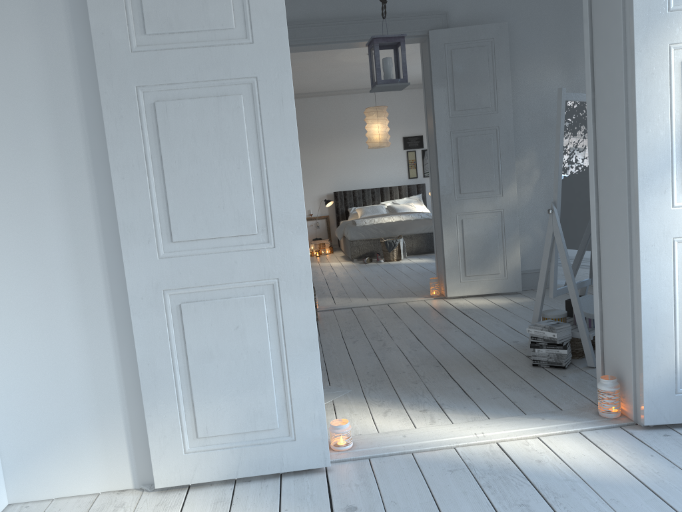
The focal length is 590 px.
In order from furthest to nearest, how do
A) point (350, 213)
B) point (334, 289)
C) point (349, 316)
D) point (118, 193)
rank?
point (350, 213), point (334, 289), point (349, 316), point (118, 193)

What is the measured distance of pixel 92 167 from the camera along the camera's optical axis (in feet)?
7.01

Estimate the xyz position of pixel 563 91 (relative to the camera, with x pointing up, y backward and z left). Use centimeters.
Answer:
(92, -311, -117)

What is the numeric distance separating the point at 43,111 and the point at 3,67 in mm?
195

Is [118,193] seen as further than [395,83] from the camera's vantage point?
No

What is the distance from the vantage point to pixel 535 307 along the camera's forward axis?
338cm

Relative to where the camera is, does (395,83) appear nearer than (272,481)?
No

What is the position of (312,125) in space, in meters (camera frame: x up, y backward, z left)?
(2.55, -10.62, 0.51)

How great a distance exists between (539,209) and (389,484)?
3.89 m

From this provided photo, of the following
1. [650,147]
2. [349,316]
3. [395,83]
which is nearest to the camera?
[650,147]

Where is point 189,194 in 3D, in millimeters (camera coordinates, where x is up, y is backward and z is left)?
(258, -2103, 539)

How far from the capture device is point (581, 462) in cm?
217

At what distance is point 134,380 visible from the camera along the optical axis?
88.2 inches

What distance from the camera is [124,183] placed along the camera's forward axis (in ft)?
6.82

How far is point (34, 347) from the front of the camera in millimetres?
2193

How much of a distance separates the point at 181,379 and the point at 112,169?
0.79m

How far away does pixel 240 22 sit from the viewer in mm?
2054

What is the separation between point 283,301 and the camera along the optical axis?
2.18m

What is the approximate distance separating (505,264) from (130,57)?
399cm

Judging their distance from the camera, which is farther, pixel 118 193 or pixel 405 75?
pixel 405 75

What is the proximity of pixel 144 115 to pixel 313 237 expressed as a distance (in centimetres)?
880

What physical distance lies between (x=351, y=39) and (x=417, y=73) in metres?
4.78

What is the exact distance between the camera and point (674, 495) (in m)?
1.90
